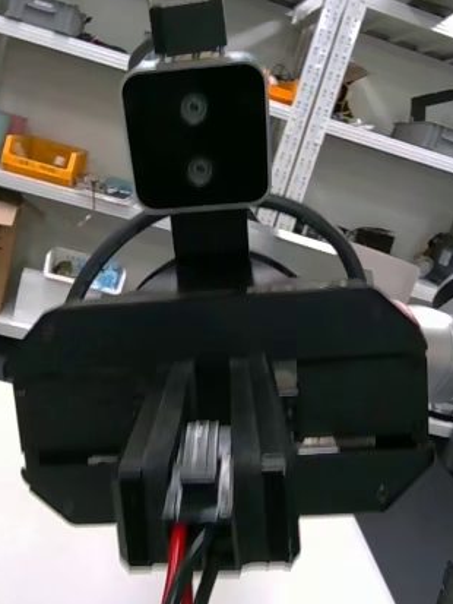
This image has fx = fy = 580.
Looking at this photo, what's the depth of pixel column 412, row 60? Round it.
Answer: roughly 2.75 metres
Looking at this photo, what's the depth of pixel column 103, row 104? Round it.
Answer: roughly 2.59 metres
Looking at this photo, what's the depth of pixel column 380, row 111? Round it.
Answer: roughly 2.79 metres
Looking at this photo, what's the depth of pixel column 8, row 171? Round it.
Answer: roughly 2.30 metres
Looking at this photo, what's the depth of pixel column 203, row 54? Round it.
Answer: roughly 0.17 metres
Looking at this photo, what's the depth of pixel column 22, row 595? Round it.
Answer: roughly 0.52 metres
